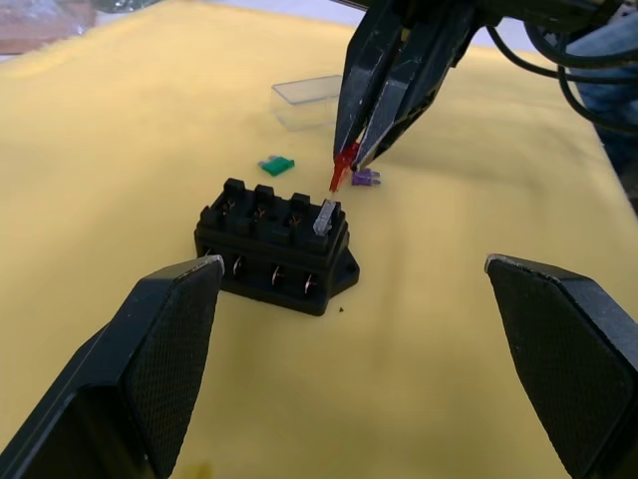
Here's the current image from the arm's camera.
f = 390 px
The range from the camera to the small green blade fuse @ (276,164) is 25.2 centimetres.
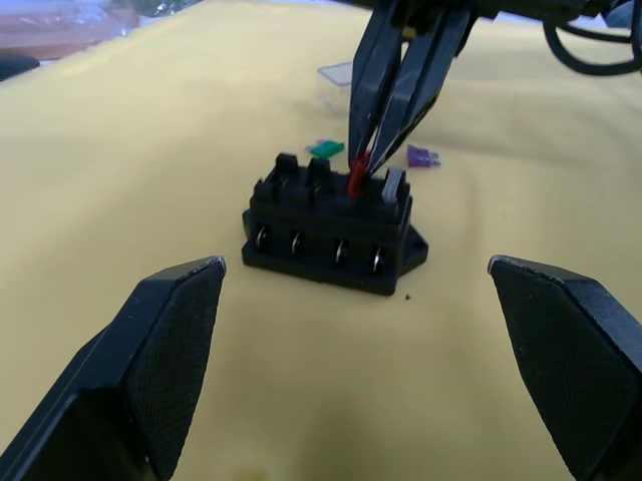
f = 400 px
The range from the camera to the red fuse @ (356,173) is 15.2 centimetres.
